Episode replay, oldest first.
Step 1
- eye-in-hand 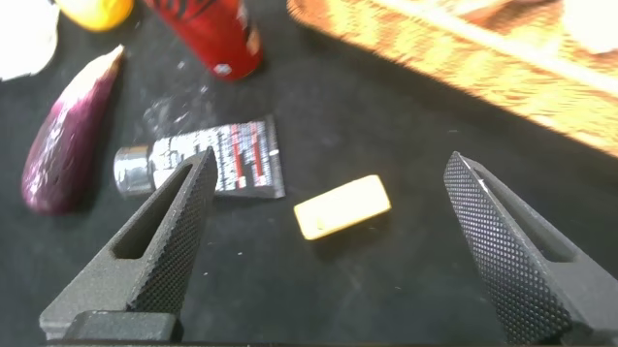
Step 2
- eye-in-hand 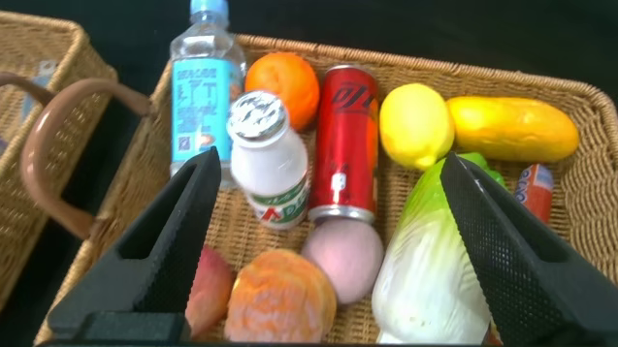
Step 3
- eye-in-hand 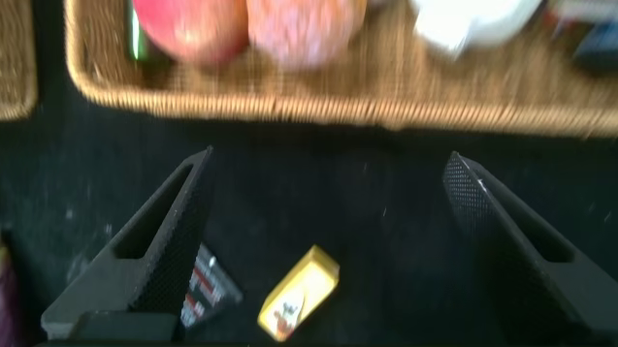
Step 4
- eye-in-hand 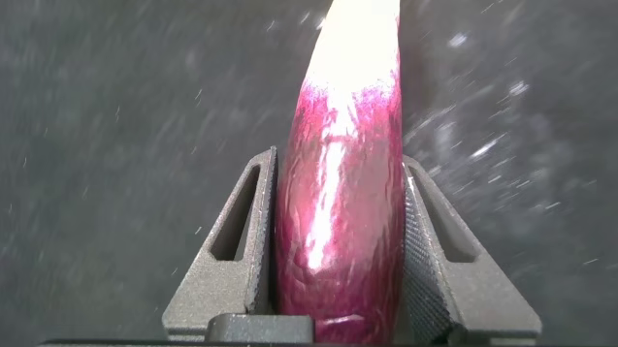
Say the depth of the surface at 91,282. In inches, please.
5.6 in
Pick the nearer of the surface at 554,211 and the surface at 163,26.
the surface at 554,211
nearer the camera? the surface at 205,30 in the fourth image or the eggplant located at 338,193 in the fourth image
the eggplant located at 338,193 in the fourth image
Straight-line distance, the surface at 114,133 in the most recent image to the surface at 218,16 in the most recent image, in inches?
3.2 in
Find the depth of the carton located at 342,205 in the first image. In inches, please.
8.9 in
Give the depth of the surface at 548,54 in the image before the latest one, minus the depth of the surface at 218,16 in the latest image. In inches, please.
2.3 in
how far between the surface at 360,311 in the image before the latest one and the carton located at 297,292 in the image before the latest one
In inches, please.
2.6 in
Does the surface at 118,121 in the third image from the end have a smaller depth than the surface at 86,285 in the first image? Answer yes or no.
no
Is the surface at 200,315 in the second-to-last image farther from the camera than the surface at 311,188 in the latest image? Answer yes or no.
yes
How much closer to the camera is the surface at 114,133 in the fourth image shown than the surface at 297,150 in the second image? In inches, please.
1.7 in
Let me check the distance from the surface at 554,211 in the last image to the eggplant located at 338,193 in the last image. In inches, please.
4.4 in
